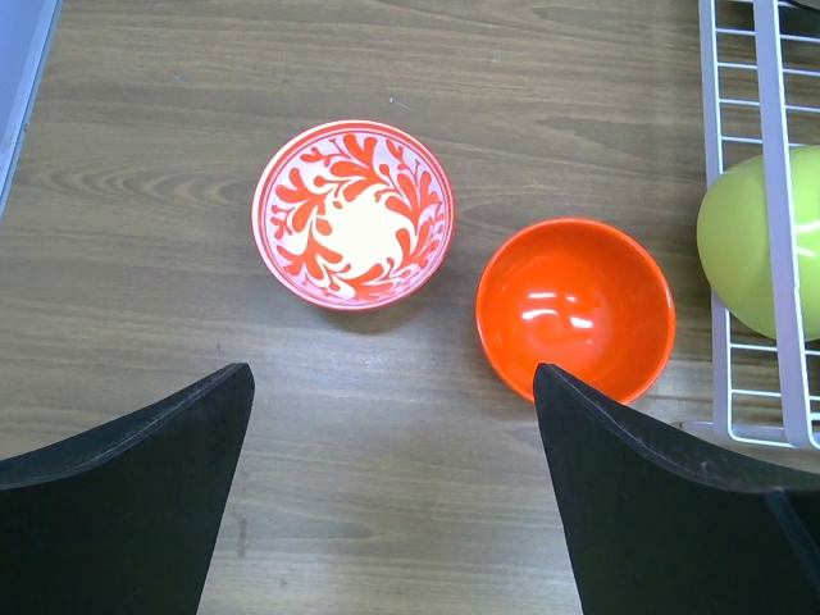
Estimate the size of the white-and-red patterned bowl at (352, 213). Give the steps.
Real size: about 11.4 cm
Opposite edges: (251, 215), (454, 215)
Size in pixels = 454 - 251 = 203 px
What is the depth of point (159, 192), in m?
0.34
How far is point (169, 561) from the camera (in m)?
0.10
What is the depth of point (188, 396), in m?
0.12
